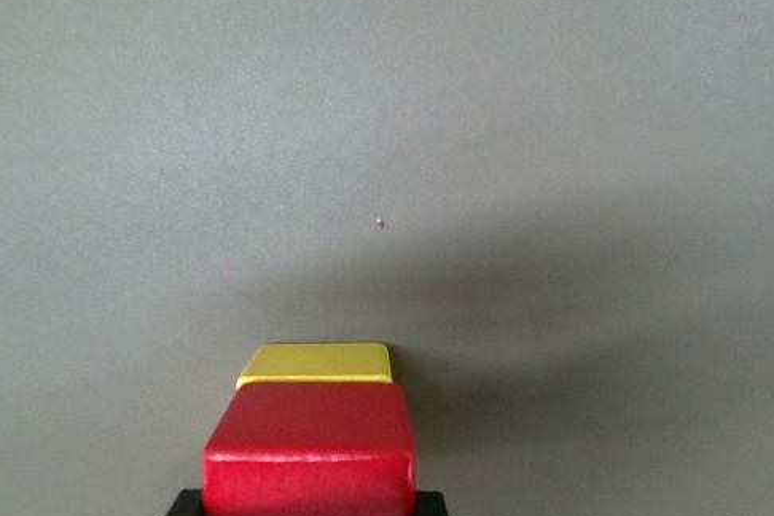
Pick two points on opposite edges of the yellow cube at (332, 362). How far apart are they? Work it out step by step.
Physical size ≈ 4.8 cm
Edges: (246, 366), (391, 360)
Size in the image = √((391 - 246)² + (366 - 360)²) = 145 px
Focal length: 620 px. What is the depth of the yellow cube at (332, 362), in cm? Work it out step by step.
Distance = focal length · physical size / size in the image = 620 · 4.8 / 145 = 20.5 cm
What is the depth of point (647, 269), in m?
0.223
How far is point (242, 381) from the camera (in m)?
0.195
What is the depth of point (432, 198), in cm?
22.1
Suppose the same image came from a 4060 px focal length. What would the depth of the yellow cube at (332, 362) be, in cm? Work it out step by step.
Distance = focal length · physical size / size in the image = 4060 · 4.8 / 145 = 134.4 cm
